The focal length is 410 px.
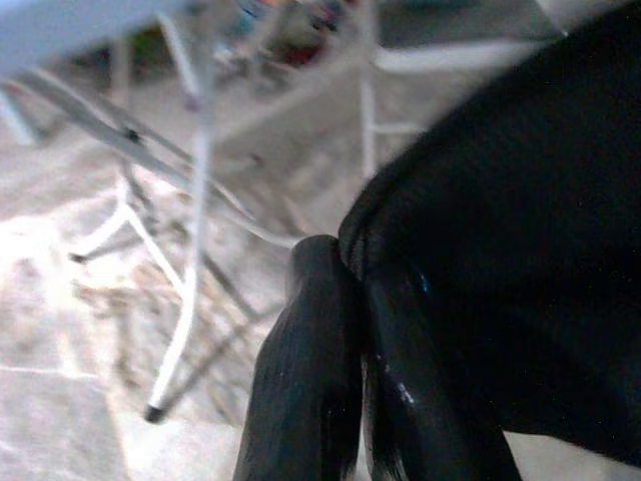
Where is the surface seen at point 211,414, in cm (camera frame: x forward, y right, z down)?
(78.5, -21.4, 33.7)

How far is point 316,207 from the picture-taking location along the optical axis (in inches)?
43.06

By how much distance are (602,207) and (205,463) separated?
81.9cm

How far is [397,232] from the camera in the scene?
0.079 meters

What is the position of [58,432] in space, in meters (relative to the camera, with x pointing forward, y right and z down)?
(0.820, -0.535, 0.388)

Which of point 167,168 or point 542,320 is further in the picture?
point 167,168

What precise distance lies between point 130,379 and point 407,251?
93.1 cm

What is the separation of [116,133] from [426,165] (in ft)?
1.997

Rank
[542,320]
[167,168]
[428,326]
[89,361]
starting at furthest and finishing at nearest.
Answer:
[89,361]
[167,168]
[542,320]
[428,326]

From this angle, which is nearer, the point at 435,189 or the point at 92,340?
the point at 435,189

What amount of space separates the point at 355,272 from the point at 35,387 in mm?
1068

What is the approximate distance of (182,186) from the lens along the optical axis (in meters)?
0.683

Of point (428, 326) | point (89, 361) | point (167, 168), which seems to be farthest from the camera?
point (89, 361)

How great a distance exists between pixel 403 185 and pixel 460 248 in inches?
0.74

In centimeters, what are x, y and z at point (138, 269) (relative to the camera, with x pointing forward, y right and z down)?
(103.7, -47.0, 7.2)

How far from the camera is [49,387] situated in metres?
0.876

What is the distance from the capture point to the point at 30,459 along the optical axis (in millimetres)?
799

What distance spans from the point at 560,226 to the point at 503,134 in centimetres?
2.4

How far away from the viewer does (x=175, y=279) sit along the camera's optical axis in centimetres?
88.6

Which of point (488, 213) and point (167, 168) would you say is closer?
point (488, 213)

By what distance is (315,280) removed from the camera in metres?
0.074

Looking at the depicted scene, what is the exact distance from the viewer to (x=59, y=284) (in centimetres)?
104.1

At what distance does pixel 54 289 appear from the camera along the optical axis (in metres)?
1.034
